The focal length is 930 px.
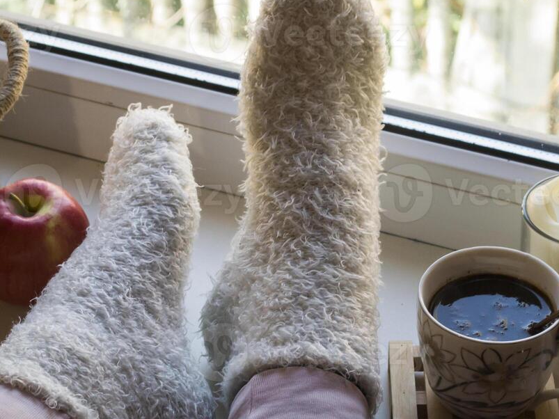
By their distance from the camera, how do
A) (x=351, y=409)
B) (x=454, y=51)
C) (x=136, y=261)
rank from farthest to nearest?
(x=454, y=51) → (x=136, y=261) → (x=351, y=409)

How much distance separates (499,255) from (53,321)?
0.28m

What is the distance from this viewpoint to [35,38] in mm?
886

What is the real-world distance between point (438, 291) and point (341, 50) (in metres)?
0.21

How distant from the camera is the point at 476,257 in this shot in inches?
23.0

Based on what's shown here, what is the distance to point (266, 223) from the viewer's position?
2.12 feet

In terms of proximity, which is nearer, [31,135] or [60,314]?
[60,314]

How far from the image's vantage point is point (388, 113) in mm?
813

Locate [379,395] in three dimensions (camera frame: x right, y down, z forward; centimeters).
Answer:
(6, 11, 57)

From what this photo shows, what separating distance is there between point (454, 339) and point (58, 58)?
1.64 ft

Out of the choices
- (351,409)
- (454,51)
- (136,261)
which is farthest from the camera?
(454,51)

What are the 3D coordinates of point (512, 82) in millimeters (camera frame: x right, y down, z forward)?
(193, -105, 773)

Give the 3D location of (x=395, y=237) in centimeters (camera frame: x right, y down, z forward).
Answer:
(10, 2, 81)

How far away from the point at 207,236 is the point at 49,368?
0.96 ft

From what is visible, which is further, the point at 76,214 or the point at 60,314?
the point at 76,214

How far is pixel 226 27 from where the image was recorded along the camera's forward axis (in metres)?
0.85

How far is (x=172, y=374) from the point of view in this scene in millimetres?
593

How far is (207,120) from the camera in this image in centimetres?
82

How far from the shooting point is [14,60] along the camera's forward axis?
680 millimetres

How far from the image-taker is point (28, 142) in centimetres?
91

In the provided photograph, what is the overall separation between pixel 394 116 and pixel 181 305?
271 mm

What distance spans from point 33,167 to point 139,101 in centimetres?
13

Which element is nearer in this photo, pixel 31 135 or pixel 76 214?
pixel 76 214
